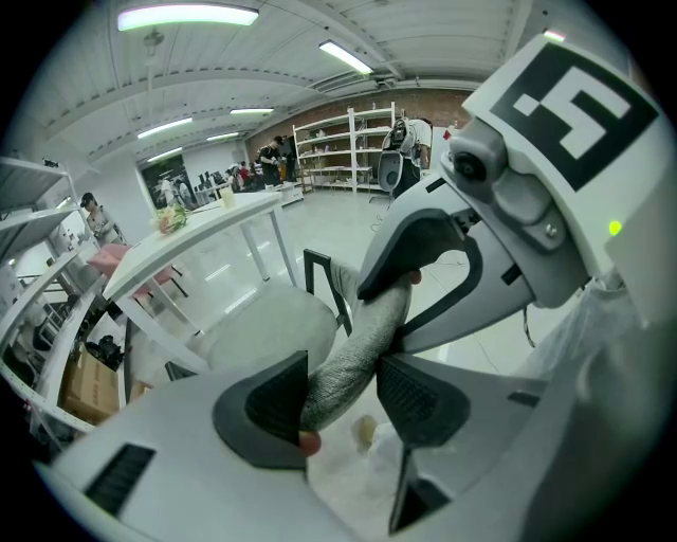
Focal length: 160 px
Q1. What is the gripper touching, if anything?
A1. It is touching a long, grey, fuzzy-looking object with reddish ends.

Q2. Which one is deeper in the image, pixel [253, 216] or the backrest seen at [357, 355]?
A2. Pixel [253, 216].

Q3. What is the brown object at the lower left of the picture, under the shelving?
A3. It is a cardboard box.

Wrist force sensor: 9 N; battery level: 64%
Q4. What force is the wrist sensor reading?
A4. 9 N

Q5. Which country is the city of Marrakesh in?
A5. Marrakesh is in Morocco.

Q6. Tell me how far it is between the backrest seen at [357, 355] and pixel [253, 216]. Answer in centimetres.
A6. Best guess: 71.8 centimeters.

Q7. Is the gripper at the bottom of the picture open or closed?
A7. Partly open, around an object.

